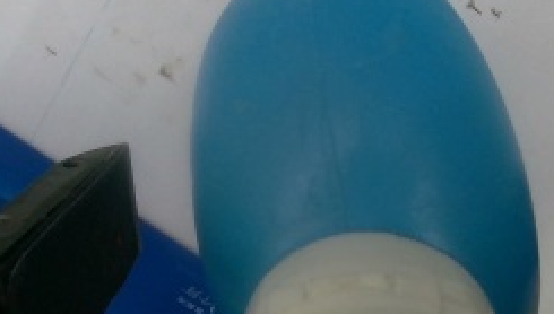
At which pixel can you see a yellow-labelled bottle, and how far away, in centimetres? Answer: I don't see the yellow-labelled bottle anywhere in the frame.
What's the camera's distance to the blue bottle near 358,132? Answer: 7.8 centimeters.
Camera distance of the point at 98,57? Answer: 23.8 centimeters.
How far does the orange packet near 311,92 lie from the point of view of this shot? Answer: I can't answer that: there isn't an orange packet in the photo.
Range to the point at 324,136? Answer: 7.8 centimeters.
